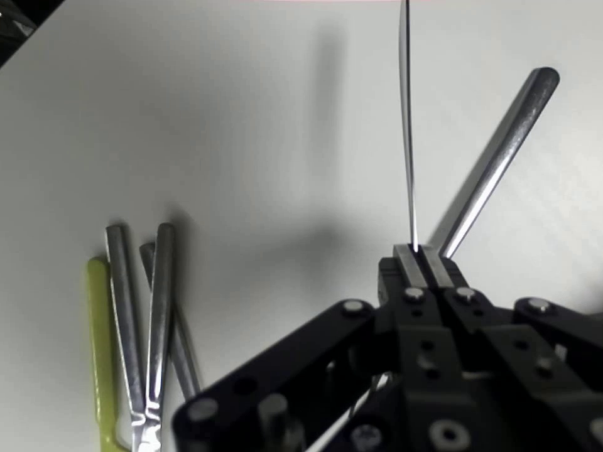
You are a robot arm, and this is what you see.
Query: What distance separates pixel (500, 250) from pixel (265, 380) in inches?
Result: about 6.9 inches
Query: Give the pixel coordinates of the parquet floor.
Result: I don't see any parquet floor in this image.
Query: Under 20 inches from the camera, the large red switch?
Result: I don't see the large red switch anywhere in the frame.
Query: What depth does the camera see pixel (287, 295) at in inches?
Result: about 9.6 inches
